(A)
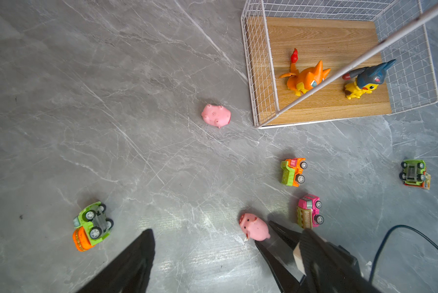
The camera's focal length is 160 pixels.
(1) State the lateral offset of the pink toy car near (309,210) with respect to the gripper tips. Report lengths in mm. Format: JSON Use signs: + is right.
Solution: {"right_mm": 136}
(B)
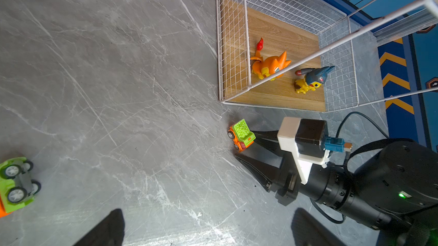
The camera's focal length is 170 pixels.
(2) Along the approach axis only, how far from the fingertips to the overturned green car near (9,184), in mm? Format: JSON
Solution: {"estimate_mm": 63}
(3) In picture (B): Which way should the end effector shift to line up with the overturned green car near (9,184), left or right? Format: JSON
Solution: {"estimate": "left"}
